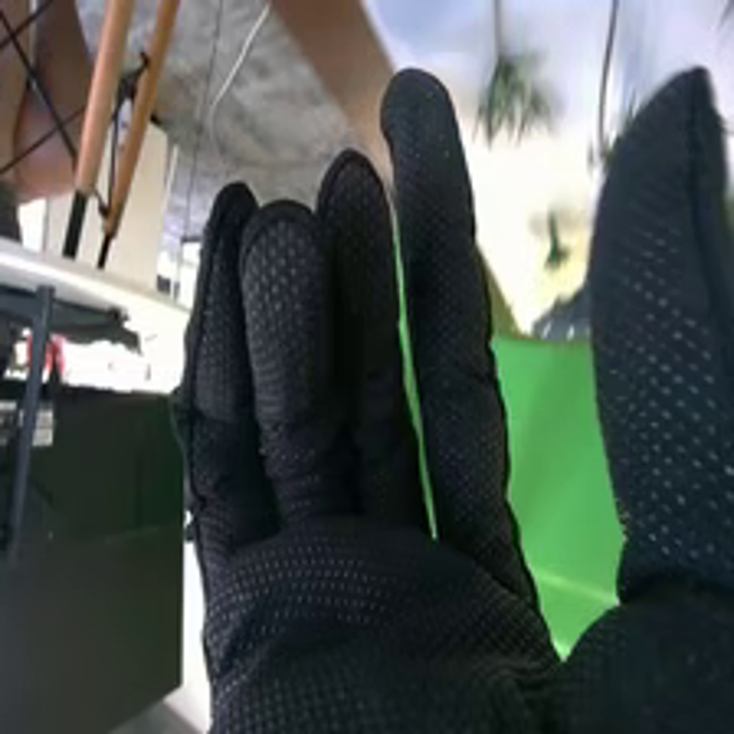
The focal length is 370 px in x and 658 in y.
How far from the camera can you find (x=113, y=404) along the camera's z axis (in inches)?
33.25

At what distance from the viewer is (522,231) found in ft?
0.662

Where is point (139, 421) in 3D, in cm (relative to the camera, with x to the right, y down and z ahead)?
(-56.2, 7.7, 89.3)

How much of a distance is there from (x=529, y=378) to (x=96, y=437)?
1307 mm

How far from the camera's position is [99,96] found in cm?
73.4

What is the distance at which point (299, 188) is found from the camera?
227.9cm

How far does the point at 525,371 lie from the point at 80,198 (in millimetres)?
1336

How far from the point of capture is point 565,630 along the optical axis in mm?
1229

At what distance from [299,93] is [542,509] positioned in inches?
56.78

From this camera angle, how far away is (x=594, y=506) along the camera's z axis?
4.019ft

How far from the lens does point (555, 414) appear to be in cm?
130.4

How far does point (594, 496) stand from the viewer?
122.8 cm

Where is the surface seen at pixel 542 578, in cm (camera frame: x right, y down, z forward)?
(59.2, 41.5, 127.0)

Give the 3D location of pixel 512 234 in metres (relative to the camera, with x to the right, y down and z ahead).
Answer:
(0.079, -0.041, 0.205)

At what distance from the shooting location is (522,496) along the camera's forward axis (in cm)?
132.6
